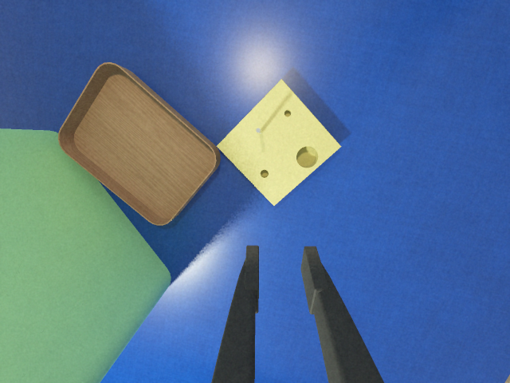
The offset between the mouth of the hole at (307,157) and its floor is 19 mm.
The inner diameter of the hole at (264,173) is 11 mm.
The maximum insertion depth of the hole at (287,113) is 9 mm.
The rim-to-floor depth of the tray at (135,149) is 23 mm.
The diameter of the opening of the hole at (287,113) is 8 mm.
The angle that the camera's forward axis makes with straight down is 14 degrees.
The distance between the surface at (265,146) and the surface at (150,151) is 166 mm.
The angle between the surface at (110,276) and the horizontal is 90 degrees.
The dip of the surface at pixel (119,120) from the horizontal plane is 0 degrees.
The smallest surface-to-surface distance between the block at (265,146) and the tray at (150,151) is 5 mm.
